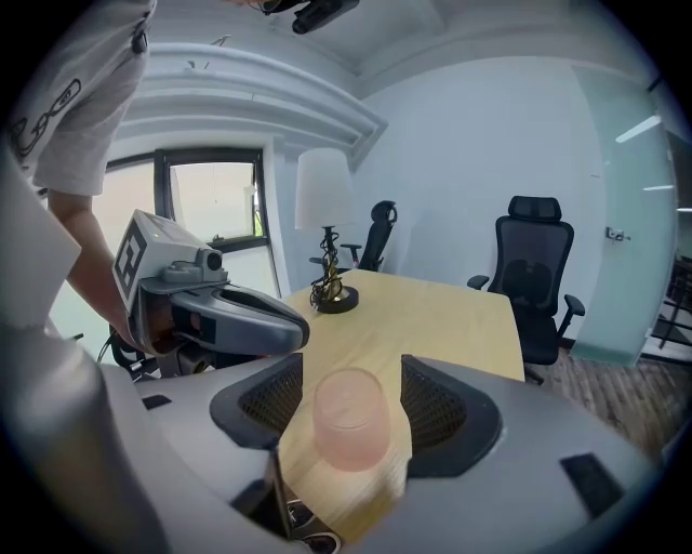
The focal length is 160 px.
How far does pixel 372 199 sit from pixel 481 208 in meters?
1.095

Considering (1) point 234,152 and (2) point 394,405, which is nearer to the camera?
(2) point 394,405

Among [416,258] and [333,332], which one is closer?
[333,332]

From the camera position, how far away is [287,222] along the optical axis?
1.329 meters

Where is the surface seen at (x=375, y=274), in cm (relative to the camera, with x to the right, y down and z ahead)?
(11.9, -0.7, 66.7)

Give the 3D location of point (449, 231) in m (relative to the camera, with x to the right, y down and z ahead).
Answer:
(0.895, -0.394, 1.269)

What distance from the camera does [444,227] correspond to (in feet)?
4.225

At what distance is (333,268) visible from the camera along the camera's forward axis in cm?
42.0

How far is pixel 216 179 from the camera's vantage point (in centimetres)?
114.5

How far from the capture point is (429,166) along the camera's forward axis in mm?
1204

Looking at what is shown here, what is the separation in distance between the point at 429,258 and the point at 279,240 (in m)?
1.390

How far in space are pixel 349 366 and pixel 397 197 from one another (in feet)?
5.446

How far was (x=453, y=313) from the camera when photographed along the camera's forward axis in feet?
1.132

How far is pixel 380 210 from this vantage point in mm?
1103

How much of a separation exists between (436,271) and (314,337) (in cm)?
146.3

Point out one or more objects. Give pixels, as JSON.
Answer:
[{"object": "cup", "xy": [351, 421]}]

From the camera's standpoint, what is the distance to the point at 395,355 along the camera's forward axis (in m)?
0.255

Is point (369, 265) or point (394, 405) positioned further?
point (369, 265)
